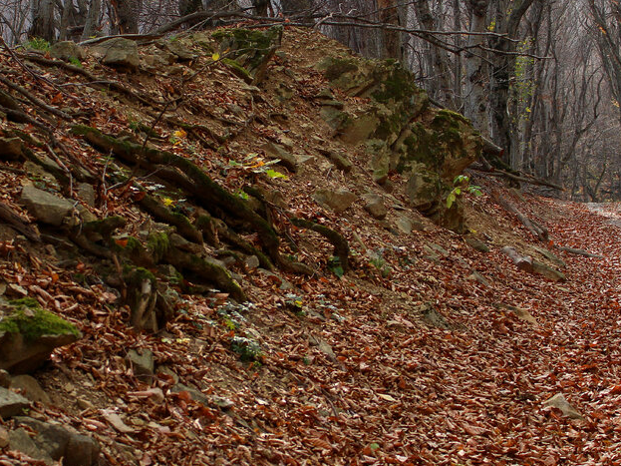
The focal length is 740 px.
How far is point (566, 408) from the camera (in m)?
5.666
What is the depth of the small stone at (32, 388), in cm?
351.0
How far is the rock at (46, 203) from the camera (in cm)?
479.3
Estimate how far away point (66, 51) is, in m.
7.938
